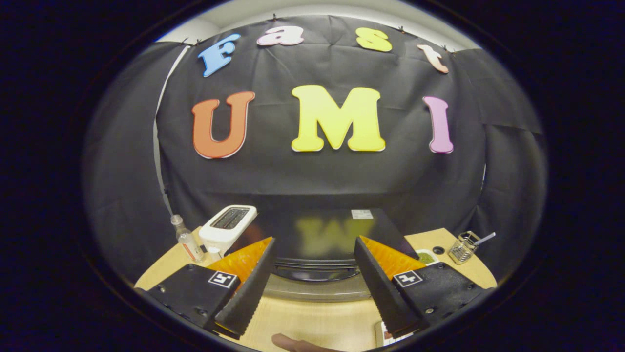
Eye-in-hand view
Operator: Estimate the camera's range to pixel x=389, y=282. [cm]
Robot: About 6 centimetres
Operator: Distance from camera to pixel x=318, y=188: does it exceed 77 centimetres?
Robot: No
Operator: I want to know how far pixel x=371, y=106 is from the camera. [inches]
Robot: About 21 inches
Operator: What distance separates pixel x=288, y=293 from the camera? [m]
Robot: About 0.26 metres
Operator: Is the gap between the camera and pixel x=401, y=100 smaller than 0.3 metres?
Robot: No
